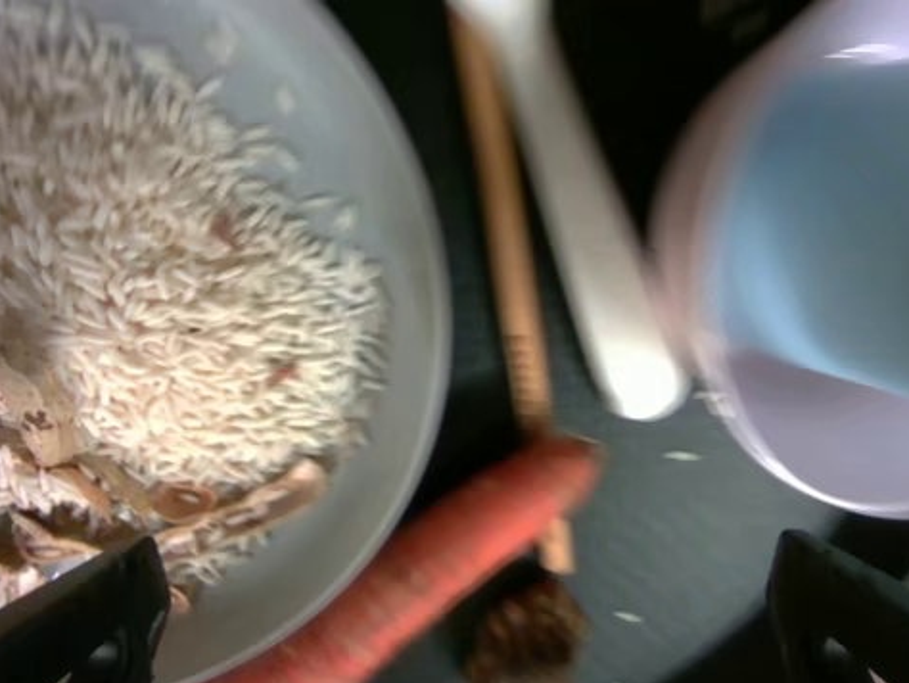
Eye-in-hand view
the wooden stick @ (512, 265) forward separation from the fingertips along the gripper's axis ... 76mm
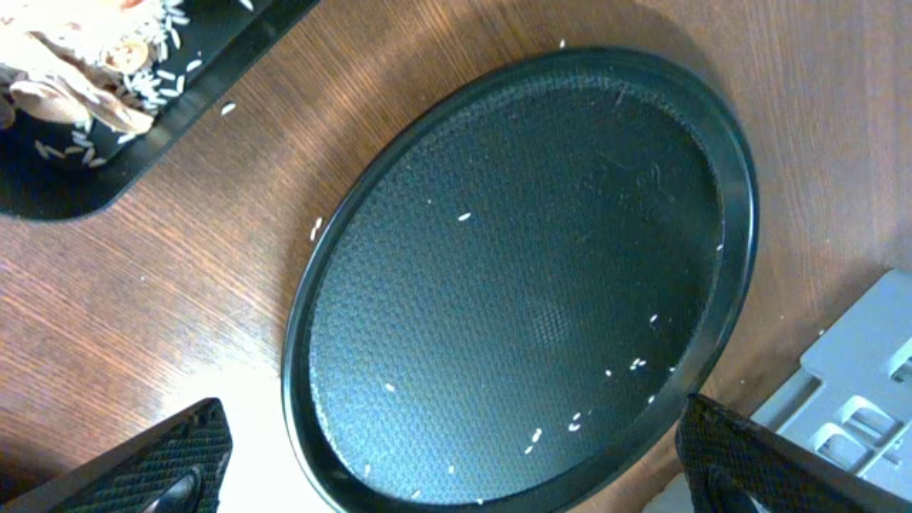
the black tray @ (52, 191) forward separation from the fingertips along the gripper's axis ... 90mm
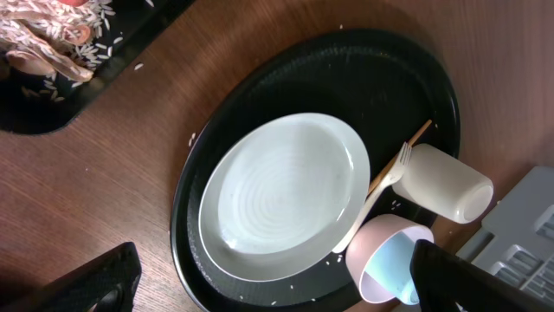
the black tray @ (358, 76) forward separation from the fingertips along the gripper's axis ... 211mm
